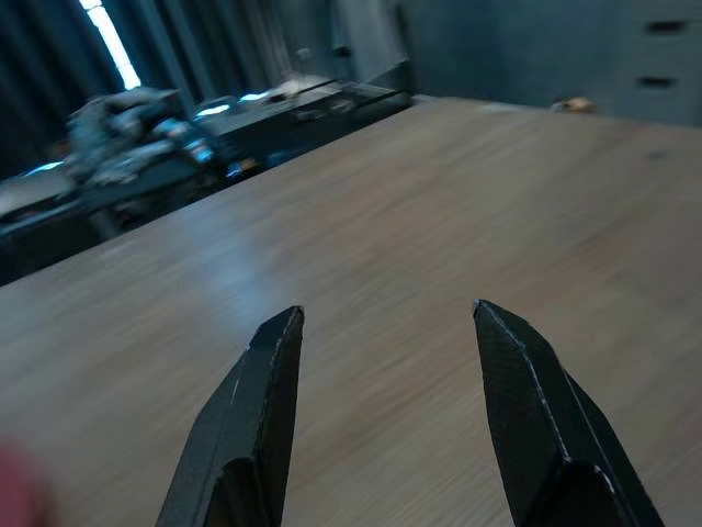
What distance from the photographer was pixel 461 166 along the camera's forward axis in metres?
0.503

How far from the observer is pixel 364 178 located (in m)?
0.539

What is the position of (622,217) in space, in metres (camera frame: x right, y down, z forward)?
(0.207, -0.035, 0.352)

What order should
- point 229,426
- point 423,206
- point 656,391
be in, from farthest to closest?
point 423,206 > point 656,391 > point 229,426

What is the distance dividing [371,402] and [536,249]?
17.7 cm

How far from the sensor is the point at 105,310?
429 millimetres

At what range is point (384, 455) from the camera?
0.234m

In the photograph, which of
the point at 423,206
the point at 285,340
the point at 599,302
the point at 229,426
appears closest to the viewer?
the point at 229,426

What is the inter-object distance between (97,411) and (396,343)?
0.212m

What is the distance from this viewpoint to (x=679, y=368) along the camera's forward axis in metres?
0.233

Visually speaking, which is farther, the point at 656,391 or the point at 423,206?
the point at 423,206

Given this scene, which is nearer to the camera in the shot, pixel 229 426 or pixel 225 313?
pixel 229 426

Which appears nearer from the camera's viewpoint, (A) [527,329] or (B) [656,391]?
(A) [527,329]

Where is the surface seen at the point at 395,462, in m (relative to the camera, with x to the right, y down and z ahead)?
(0.020, 0.101, 0.229)

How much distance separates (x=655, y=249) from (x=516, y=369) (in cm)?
28.9

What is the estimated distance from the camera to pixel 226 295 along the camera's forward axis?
1.302 ft

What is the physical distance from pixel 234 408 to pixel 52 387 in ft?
1.170

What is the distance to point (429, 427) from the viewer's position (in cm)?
24.0

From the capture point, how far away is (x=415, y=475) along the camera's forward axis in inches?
8.66

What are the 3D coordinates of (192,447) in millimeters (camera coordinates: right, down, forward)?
(-25, 29, 70)

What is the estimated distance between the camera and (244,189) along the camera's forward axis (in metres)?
0.608

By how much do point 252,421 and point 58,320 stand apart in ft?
1.489

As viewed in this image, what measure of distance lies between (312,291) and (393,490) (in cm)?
18.5
